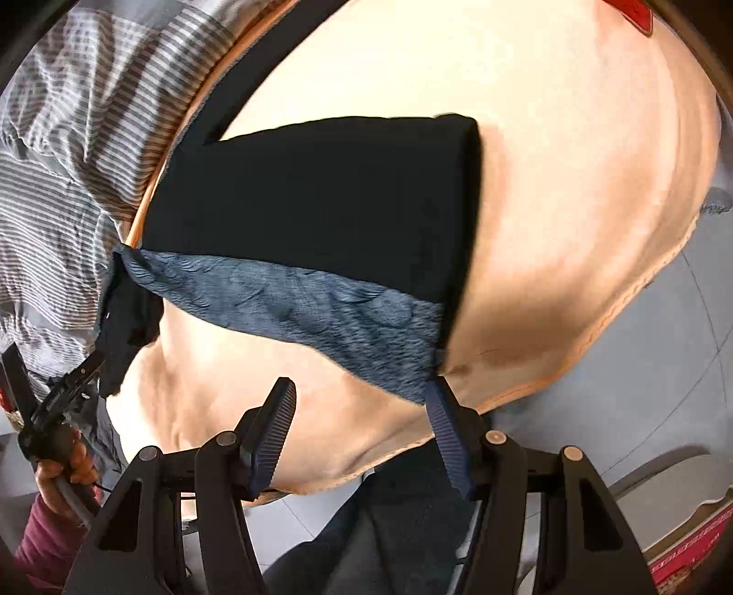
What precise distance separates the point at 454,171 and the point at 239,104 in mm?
224

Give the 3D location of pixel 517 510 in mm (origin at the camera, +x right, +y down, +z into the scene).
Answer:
(35, 45, 45)

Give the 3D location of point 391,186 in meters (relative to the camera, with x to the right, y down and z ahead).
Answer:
(0.014, -0.058, 0.122)

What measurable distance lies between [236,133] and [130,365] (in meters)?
0.359

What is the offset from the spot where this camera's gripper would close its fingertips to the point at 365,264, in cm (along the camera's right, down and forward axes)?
(0.0, -5.8, 0.0)

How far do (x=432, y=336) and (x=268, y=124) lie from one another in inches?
7.69

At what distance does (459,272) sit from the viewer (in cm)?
12.0

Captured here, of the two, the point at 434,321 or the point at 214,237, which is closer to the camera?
the point at 434,321

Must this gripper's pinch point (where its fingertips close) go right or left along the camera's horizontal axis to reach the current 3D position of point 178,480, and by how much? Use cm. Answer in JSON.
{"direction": "left", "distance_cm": 5.2}

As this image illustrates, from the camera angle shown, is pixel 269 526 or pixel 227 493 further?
pixel 269 526

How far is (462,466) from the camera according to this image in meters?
0.067

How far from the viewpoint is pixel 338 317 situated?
138 mm

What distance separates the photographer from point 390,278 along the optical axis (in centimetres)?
12.5

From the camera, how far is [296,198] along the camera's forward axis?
0.145 metres

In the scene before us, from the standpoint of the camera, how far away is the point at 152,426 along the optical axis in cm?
27.4

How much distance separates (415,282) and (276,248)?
80 millimetres

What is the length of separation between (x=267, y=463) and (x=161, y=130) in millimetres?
439

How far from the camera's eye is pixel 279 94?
0.566ft

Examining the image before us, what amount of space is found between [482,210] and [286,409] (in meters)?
0.120

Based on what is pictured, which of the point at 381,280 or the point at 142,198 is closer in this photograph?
the point at 381,280

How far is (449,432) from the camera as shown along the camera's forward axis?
80 millimetres

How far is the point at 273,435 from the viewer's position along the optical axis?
0.082 metres

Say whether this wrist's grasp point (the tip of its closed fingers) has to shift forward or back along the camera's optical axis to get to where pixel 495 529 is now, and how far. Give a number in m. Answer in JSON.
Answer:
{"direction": "back", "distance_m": 0.088}

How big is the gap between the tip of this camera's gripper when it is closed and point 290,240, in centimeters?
8.6

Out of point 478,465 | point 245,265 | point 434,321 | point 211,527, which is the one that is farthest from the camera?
point 245,265

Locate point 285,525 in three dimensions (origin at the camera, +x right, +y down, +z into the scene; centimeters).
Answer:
(-30.3, 85.4, 85.6)

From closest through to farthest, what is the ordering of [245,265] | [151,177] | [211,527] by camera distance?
[211,527]
[245,265]
[151,177]
